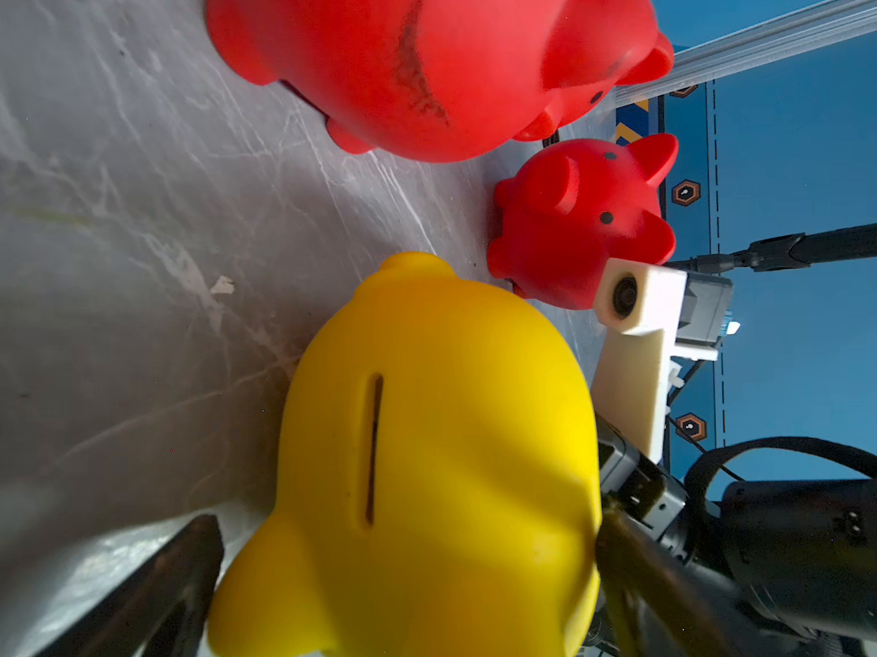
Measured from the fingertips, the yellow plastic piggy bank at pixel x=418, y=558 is 0.017 m away.
